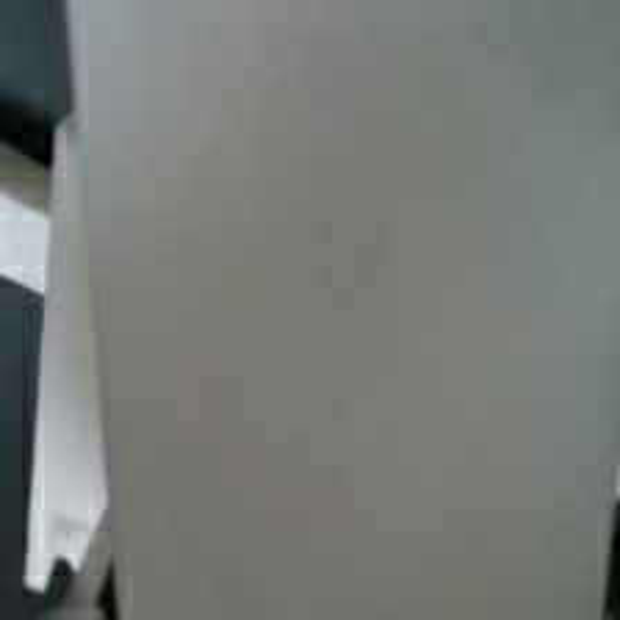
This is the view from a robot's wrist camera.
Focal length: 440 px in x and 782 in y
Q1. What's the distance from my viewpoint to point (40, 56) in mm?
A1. Roughly 191 millimetres from the viewpoint.

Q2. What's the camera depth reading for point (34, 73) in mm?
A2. 192 millimetres or so.

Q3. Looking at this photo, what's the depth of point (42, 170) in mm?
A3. Maybe 194 millimetres.

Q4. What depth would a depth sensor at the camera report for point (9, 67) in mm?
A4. 191 millimetres from the camera.

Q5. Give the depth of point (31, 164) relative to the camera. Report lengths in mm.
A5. That's 193 millimetres.

